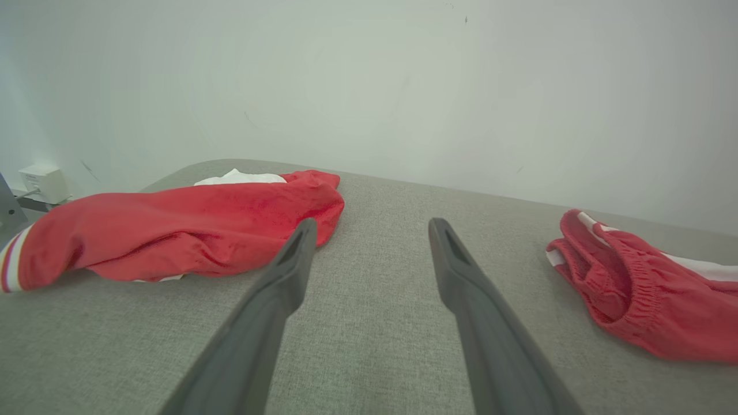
> How far off is the spot at pixel (300,353) from whoever took this picture (inches)?
approx. 7.4 inches
> If I'm looking through this camera, how far away is the spot at pixel (123,117) (inches)?
approx. 24.4 inches
> how far away is the spot at pixel (347,397) from the camera in this shot
[inches]
approx. 6.7 inches
> Depth estimate for the spot at pixel (441,35), please. [inches]
approx. 19.2 inches
> Give me the depth of the spot at pixel (493,56). [inches]
approx. 19.4 inches
